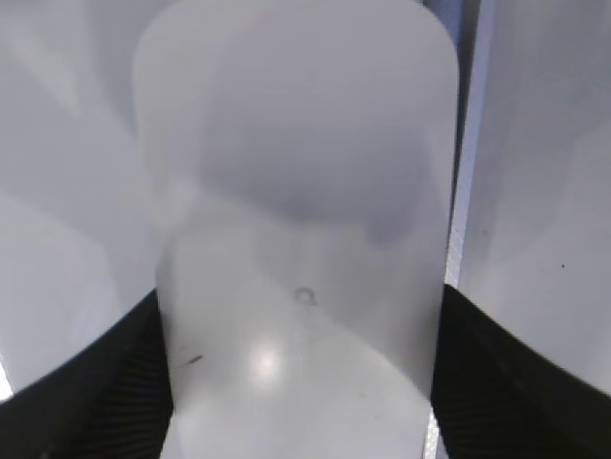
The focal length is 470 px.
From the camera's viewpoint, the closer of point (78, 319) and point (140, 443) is point (140, 443).
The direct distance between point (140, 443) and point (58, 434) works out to three centimetres.
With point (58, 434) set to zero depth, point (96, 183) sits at seven centimetres.
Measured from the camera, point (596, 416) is seven centimetres away.
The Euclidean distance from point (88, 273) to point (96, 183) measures three centimetres.
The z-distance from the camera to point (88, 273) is fourteen centimetres.
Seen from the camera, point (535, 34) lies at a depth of thirteen centimetres.
